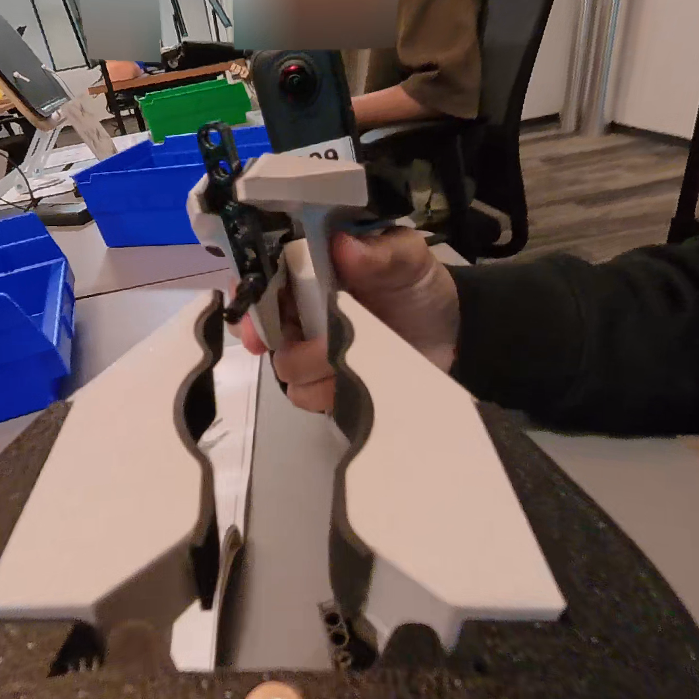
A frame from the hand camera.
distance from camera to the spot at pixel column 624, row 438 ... 0.315 meters.
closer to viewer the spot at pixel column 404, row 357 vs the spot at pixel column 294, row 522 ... The spot at pixel column 404, row 357.
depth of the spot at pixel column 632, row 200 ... 2.639 meters.
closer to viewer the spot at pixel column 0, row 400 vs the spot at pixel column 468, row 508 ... The spot at pixel column 468, row 508.
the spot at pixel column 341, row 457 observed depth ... 0.318 meters.
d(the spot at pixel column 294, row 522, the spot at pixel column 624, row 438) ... 0.186 meters.
